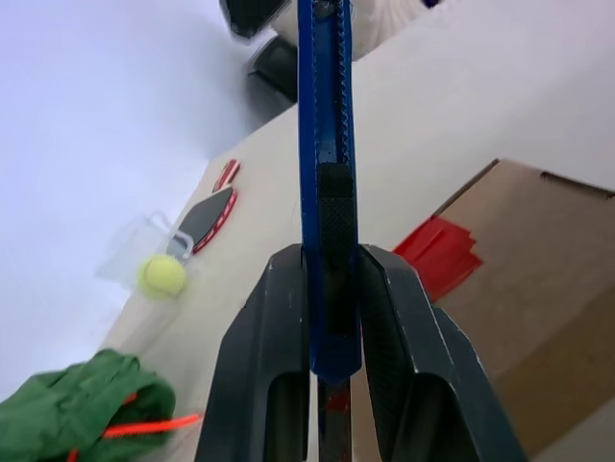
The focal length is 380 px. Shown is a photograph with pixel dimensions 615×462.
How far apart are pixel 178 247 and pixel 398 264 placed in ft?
1.664

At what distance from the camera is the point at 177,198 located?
2.568ft

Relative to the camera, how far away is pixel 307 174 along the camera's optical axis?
0.309ft

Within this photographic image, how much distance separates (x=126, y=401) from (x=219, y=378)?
0.322 meters

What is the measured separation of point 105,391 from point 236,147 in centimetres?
69.4

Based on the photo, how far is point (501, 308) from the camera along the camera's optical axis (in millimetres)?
150

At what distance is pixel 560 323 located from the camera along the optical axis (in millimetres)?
130

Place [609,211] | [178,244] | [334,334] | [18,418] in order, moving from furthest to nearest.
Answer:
[178,244] > [18,418] > [609,211] > [334,334]

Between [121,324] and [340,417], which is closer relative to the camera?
[340,417]

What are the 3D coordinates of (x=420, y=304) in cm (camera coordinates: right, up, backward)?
(2.1, -1.3, -7.0)

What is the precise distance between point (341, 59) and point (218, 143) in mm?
830

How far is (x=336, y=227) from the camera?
9.2 centimetres

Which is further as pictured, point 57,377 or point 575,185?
point 57,377

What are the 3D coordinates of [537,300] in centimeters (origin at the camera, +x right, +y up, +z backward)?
(8.7, -2.6, -14.1)

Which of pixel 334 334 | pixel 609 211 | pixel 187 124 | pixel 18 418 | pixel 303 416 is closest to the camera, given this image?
pixel 303 416

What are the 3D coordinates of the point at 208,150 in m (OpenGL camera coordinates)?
(-0.222, 0.185, -0.862)

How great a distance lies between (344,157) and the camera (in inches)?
3.82

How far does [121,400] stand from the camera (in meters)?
0.321

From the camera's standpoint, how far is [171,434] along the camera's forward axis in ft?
1.126

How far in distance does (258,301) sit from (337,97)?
58 millimetres

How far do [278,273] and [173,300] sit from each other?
1.717 ft

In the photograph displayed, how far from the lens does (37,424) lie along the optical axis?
30.0cm

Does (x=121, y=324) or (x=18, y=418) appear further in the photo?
(x=121, y=324)
